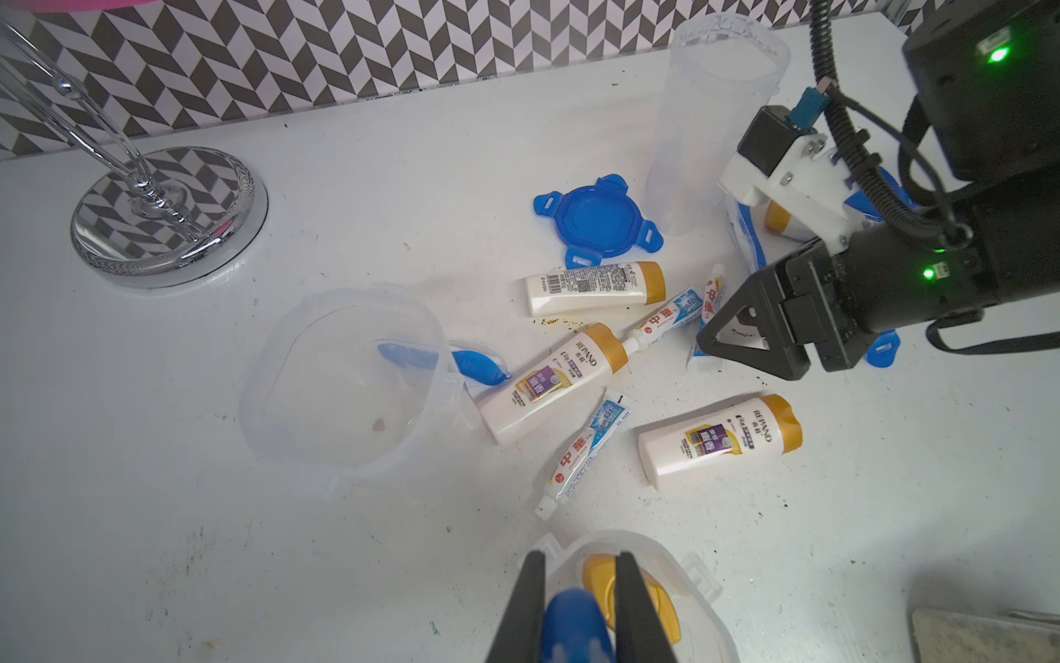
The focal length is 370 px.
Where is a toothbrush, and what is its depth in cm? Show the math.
Position in the image: (572, 622)
Edges: (543, 625), (606, 625)
Apparent span = 606 − 543 = 63 px
Real span ≈ 1.2 cm
Depth = focal length × real span ÷ apparent span = 370 × 1.2 ÷ 63 = 7.0 cm
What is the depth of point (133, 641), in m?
0.23
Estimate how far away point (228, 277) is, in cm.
33.7
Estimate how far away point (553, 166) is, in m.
0.41
